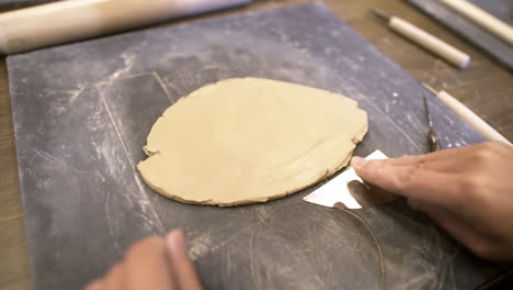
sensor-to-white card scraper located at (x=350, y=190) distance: 46.7 centimetres
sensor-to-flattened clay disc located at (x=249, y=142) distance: 48.5 centimetres
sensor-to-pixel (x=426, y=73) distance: 61.6 centimetres
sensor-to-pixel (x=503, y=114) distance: 57.0 centimetres
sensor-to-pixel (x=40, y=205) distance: 43.2 centimetres
